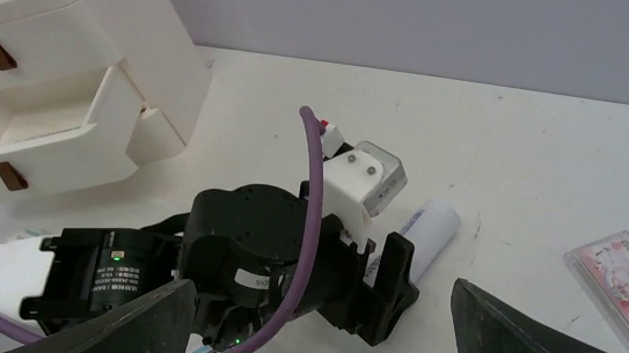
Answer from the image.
How far does the hand need to go straight ahead to be even with the white tube? Roughly is fine. Answer: Approximately 218 millimetres.
Which way is the white tube from the gripper, left or right? Answer: That's right.
